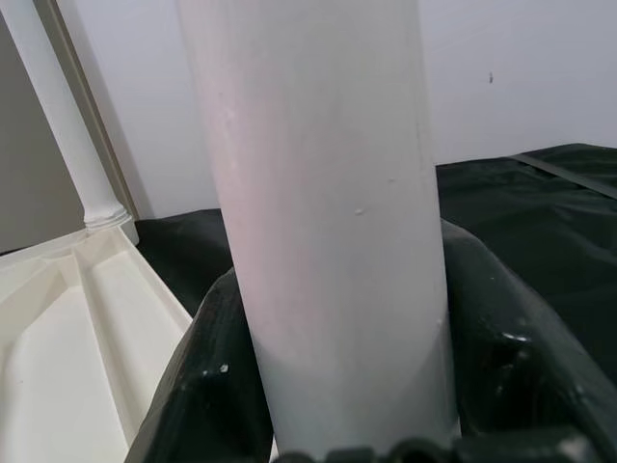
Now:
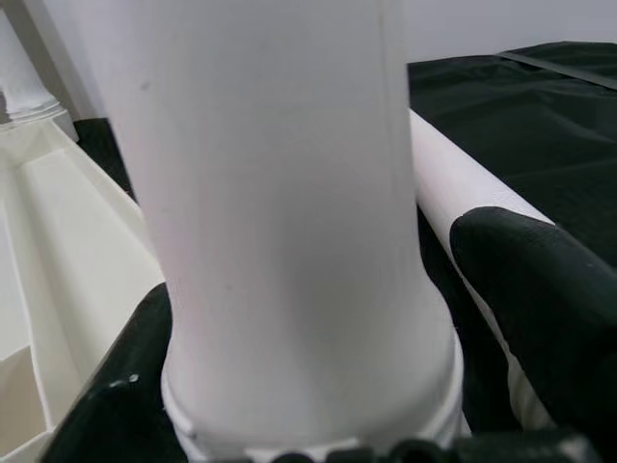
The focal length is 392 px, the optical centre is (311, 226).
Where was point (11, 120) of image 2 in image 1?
[86, 227]
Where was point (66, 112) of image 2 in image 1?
[130, 218]
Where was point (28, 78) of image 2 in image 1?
[104, 192]
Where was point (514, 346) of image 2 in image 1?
on the gripper
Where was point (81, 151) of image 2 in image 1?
[145, 258]
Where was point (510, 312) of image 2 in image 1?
on the gripper
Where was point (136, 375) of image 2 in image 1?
on the gripper
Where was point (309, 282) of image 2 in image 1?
out of view
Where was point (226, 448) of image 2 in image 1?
out of view
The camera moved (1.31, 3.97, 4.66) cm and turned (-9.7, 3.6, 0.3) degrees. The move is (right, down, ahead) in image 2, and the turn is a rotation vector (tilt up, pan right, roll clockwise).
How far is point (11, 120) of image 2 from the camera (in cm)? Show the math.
In image 1: (86, 227)
Lens distortion: small
Without the rotation = (86, 227) rotated by (9.7, -3.6, -0.3) degrees = (48, 160)
Parallax in y = 160 - 120 = 40 px
Pixels from centre = 160 - 226 = -66 px
Depth = (focal length × move down - pixels from centre × move ahead) / parallax = (392 × 3.97 - (-66) × 4.66) / 40 = (1556.24 - (-307.56)) / 40 = 1863.8 / 40 = 46.6 cm
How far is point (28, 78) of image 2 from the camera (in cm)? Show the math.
In image 1: (104, 192)
Lens distortion: small
Without the rotation = (104, 192) rotated by (9.7, -3.6, -0.3) degrees = (64, 122)
Parallax in y = 122 - 78 = 44 px
Pixels from centre = 122 - 226 = -104 px
Depth = (focal length × move down - pixels from centre × move ahead) / parallax = (392 × 3.97 - (-104) × 4.66) / 44 = (1556.24 - (-484.64)) / 44 = 2040.88 / 44 = 46.4 cm
